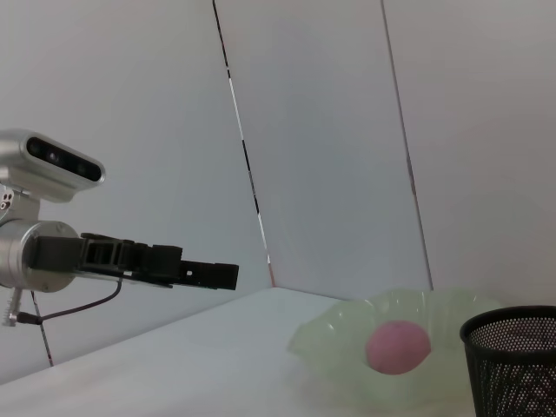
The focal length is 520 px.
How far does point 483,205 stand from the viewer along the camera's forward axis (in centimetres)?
57.5

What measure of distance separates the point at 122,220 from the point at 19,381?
0.277 m

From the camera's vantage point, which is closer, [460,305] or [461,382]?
[461,382]

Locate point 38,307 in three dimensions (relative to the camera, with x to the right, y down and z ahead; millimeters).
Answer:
(-376, 149, 815)

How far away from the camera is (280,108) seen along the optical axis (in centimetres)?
85.2

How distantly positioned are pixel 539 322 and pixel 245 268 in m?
0.659

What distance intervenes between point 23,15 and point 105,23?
4.68 inches

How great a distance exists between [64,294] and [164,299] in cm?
15.9

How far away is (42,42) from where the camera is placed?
2.630 ft

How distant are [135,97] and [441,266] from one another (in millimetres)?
555

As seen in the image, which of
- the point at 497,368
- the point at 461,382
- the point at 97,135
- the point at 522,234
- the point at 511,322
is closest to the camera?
the point at 497,368

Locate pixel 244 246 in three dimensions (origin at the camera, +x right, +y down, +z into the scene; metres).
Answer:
(-0.073, 0.068, 0.977)

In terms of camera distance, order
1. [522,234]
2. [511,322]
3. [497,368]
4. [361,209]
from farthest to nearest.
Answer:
[361,209] → [522,234] → [511,322] → [497,368]

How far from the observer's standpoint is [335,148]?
76.1 cm

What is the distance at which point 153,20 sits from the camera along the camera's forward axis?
2.898 feet

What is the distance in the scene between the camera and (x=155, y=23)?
885 millimetres

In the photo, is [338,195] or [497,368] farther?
[338,195]

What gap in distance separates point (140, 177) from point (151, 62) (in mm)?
193

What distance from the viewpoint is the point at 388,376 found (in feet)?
1.449

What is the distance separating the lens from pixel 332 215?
31.64 inches

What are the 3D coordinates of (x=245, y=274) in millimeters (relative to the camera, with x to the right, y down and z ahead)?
(-72, 122, 979)

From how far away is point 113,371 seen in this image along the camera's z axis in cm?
72.9

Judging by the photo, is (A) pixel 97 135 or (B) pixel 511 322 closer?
(B) pixel 511 322
